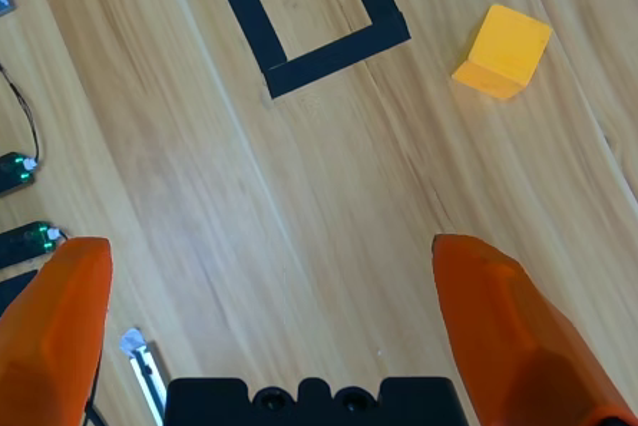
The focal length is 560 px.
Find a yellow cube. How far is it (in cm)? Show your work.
Position in the image: (511, 43)
Endpoints: (485, 90), (522, 14)
Span in the image = sqrt((522 - 485)^2 + (90 - 14)^2) = 85 px
Actual span: about 4.9 cm
Depth = focal length * actual span / span in the image = 560 * 4.9 / 85 = 32.3 cm
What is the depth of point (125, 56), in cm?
39.6
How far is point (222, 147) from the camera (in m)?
0.39
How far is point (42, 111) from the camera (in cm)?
40.0
